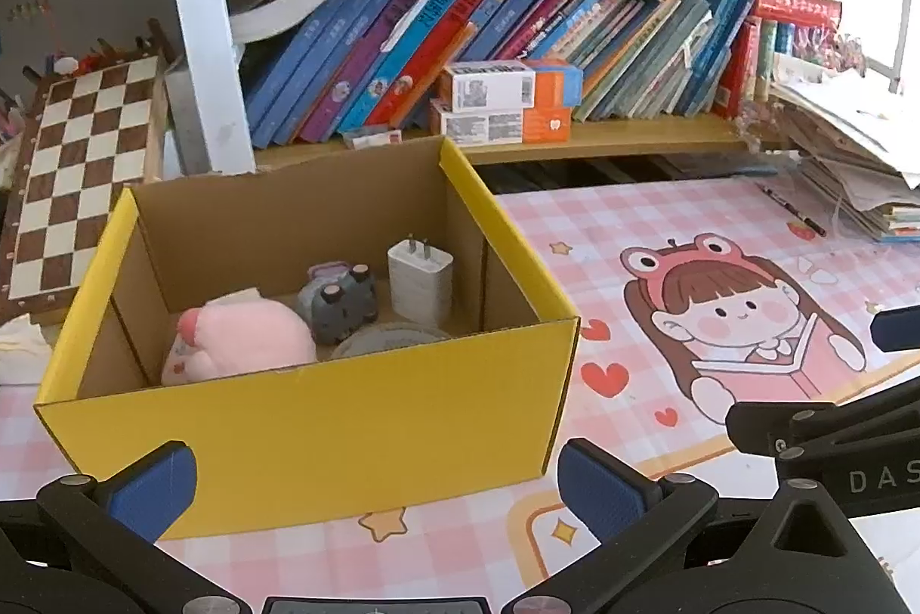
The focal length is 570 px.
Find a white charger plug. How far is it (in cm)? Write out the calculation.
Pixel: (421, 279)
Endpoints: (390, 281), (452, 284)
Size in pixels = √((452 - 390)² + (284 - 281)²) = 62 px
Physical size ≈ 4.5 cm
Depth = focal length · physical size / size in pixels = 570 · 4.5 / 62 = 41.4 cm
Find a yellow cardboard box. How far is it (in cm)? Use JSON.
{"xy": [302, 453], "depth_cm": 24.5}
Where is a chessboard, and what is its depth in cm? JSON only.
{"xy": [83, 181], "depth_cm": 43.3}
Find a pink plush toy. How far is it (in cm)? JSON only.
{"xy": [234, 343], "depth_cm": 29.8}
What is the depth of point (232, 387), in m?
0.214
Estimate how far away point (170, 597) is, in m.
0.062
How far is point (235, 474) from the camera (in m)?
0.247
